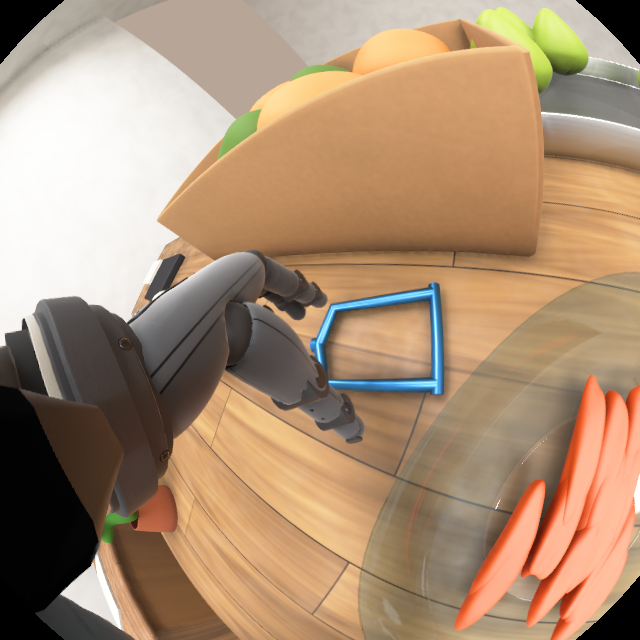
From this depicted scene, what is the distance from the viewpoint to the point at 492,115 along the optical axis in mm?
97

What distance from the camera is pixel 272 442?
0.30 metres

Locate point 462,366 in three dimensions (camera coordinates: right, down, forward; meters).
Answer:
(0.140, 0.046, 0.212)

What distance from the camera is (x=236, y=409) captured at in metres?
0.37

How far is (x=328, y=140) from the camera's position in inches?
7.13

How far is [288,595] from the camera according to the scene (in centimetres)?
17.6

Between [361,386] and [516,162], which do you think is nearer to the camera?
[516,162]

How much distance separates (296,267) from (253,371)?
353 mm

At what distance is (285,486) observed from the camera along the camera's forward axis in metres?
0.26

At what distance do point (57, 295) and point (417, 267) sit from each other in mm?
2789

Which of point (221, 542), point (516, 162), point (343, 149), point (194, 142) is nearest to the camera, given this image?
point (516, 162)

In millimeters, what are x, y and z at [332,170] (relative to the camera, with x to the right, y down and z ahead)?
(13, -150, 217)

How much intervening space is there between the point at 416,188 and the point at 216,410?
0.44m

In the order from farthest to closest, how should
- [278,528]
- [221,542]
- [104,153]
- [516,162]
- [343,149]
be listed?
[104,153] > [221,542] > [278,528] > [343,149] > [516,162]

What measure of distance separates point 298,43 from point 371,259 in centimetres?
619.9

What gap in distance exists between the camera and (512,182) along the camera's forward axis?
0.452 feet

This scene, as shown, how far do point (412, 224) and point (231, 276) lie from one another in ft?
0.75

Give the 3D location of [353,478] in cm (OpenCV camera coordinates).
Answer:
(3.6, 16.9, 22.4)

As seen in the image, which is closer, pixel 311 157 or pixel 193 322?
pixel 193 322

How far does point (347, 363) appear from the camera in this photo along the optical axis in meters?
0.29

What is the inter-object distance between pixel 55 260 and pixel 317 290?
2.73 meters

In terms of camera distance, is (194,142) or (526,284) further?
(194,142)

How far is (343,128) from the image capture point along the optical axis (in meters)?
0.16
